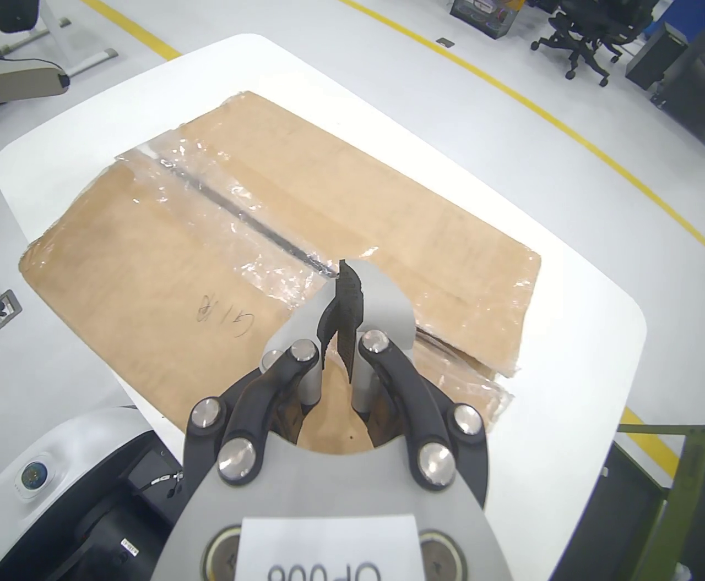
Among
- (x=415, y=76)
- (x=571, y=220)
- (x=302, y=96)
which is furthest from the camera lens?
(x=415, y=76)

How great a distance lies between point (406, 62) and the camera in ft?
5.36

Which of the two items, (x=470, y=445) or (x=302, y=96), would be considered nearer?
(x=470, y=445)

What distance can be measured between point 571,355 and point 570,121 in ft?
6.99

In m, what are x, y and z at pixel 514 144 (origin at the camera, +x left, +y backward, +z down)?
(-0.997, -1.466, -0.800)

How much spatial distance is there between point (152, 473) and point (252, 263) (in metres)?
0.67

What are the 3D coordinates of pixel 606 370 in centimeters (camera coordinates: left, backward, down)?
(-38.3, -35.3, 12.6)

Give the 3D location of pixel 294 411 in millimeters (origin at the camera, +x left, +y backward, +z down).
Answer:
(15, -83, 41)

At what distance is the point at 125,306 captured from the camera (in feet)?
0.54

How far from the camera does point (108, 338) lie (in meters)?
0.16

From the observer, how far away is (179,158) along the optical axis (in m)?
0.20

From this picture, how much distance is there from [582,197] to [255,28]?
225.2 centimetres

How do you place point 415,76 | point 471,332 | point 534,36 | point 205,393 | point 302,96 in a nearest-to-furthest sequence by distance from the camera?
point 205,393, point 471,332, point 302,96, point 415,76, point 534,36

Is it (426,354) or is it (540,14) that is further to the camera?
(540,14)

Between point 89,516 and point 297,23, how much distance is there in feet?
8.35

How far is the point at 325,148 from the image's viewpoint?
0.23 m

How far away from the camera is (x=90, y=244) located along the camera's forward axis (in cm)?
17.5

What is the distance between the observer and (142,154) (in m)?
0.20

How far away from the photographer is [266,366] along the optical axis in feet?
0.27

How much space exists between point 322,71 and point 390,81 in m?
0.41

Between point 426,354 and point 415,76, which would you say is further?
point 415,76

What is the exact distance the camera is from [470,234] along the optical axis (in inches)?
8.24

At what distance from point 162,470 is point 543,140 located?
7.479ft
